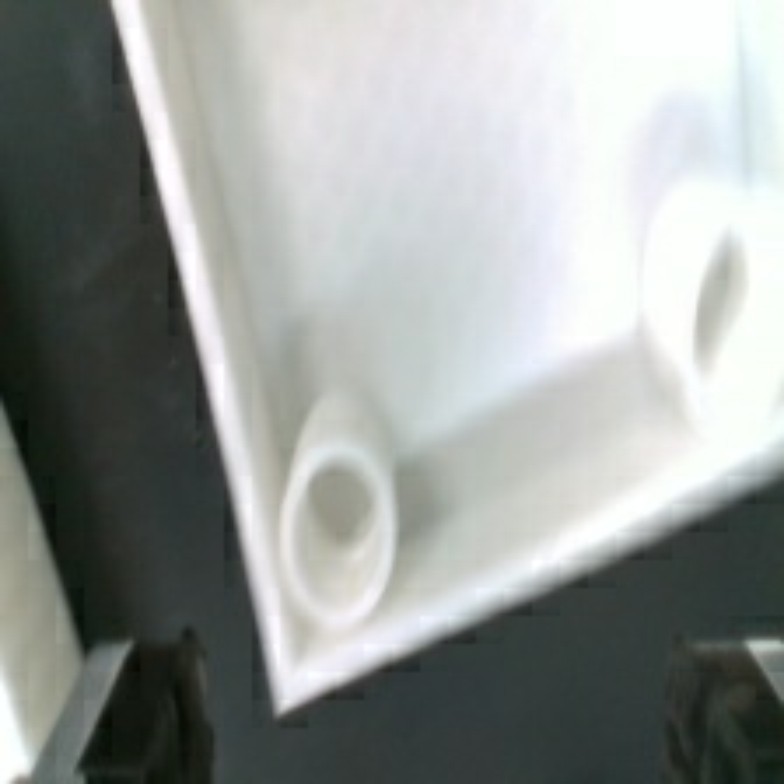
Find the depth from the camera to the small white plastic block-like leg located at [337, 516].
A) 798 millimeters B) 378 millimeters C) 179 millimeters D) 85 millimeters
C
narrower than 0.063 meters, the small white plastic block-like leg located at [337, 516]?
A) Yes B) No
A
